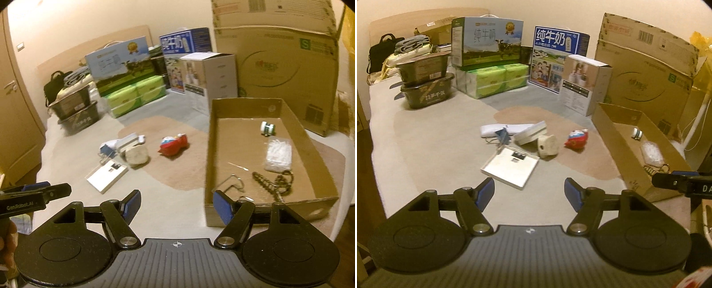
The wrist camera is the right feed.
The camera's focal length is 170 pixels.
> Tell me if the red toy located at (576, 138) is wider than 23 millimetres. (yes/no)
yes
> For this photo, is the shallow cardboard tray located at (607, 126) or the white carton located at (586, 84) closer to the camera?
Closer: the shallow cardboard tray
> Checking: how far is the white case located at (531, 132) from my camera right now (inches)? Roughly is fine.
13 inches or so.
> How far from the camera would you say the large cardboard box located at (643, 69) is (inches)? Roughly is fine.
It's 17 inches away.
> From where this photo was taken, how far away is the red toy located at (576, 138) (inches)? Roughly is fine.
Its depth is about 15 inches.
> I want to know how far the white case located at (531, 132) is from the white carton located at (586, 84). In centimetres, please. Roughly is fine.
29 centimetres
